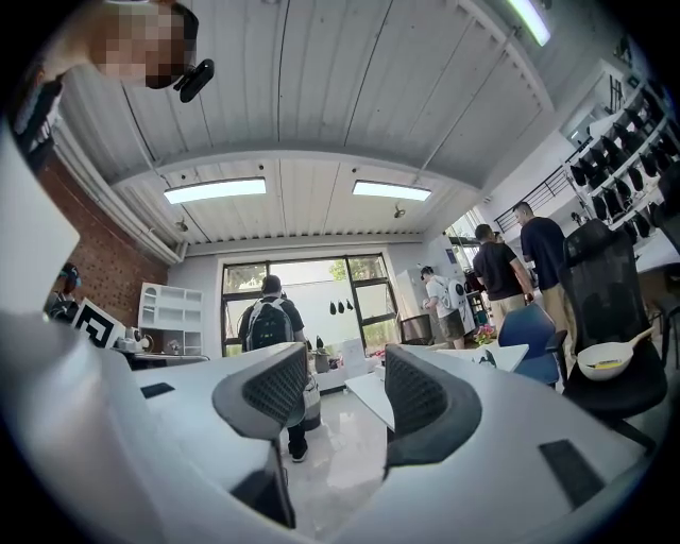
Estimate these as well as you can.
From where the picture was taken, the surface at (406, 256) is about 377 centimetres away.
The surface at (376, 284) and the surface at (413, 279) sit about 90 centimetres from each other.
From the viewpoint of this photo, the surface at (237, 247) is 279 centimetres away.
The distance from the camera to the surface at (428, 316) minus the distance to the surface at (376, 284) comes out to -153 centimetres.
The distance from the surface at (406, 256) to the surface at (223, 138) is 396 centimetres.
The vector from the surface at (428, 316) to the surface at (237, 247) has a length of 352 centimetres.
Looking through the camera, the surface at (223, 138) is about 115 centimetres away.
